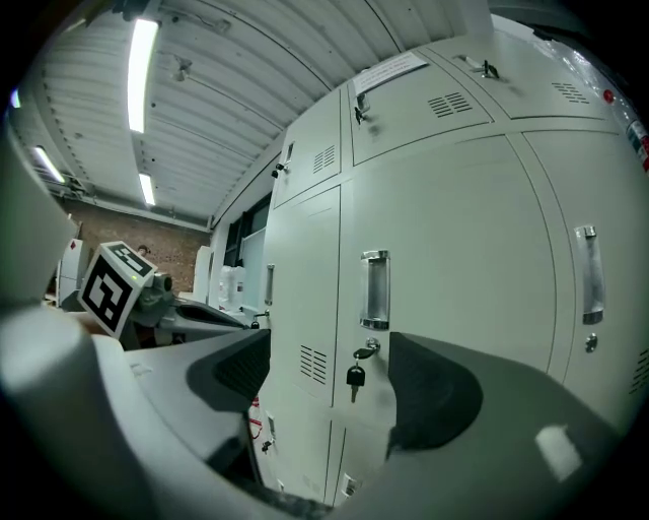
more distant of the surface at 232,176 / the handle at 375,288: surface at 232,176
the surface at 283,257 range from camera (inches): 14.4
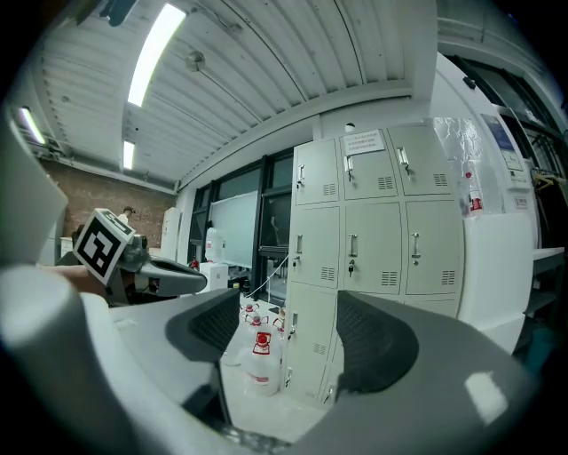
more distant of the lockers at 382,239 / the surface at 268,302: surface at 268,302
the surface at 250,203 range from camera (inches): 84.7
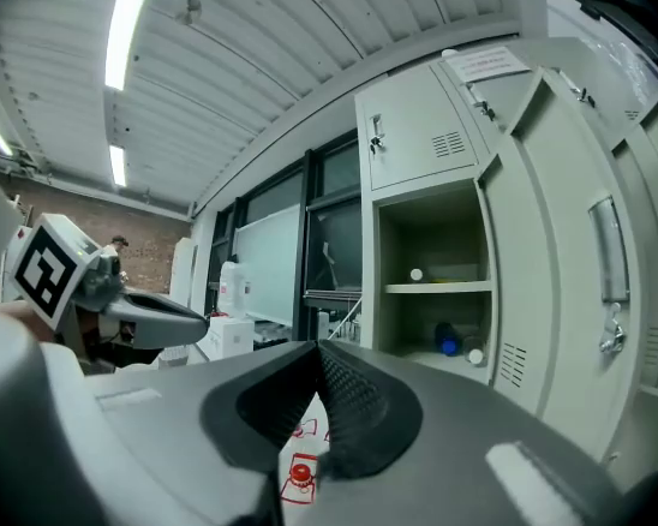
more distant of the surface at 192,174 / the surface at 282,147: surface at 192,174
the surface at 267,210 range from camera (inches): 91.6
